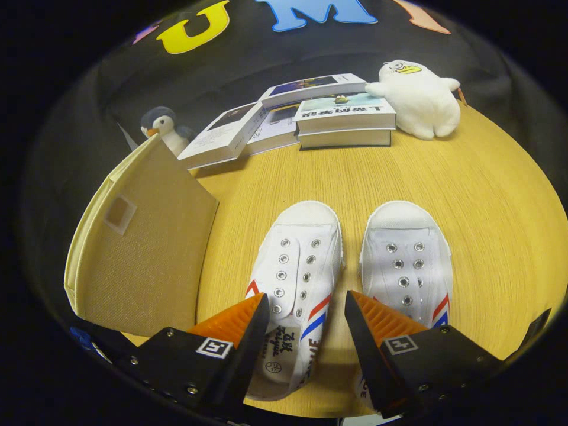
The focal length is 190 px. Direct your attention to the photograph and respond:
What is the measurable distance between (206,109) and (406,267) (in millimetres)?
877

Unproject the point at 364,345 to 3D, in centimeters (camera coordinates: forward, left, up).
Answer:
(7.7, -4.3, -8.6)

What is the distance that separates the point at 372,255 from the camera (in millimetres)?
145

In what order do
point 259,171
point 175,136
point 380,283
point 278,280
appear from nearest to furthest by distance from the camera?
point 380,283 → point 278,280 → point 259,171 → point 175,136

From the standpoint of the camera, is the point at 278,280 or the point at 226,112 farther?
the point at 226,112

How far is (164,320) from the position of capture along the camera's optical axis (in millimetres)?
160

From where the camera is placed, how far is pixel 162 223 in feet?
0.683

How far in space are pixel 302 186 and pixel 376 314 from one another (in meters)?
0.232

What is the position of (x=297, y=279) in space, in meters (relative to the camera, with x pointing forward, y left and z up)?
(0.156, -0.011, -0.065)

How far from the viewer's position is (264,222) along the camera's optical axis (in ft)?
0.903

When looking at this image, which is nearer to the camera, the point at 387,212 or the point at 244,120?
the point at 387,212

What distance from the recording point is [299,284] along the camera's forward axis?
0.500 feet

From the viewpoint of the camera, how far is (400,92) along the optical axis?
0.738ft

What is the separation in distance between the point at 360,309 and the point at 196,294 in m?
0.224

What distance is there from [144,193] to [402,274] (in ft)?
0.908

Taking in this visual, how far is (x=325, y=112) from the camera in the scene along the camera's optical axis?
28.1cm

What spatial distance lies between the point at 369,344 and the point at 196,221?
27.7 cm

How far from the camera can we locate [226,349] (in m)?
0.063

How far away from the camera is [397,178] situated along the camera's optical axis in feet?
0.775

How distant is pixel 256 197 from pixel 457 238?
0.970 feet

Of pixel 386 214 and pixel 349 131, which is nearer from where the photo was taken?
pixel 386 214

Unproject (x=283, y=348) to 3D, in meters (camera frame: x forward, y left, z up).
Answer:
(0.118, 0.005, -0.123)

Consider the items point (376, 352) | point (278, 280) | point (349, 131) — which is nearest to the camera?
point (376, 352)
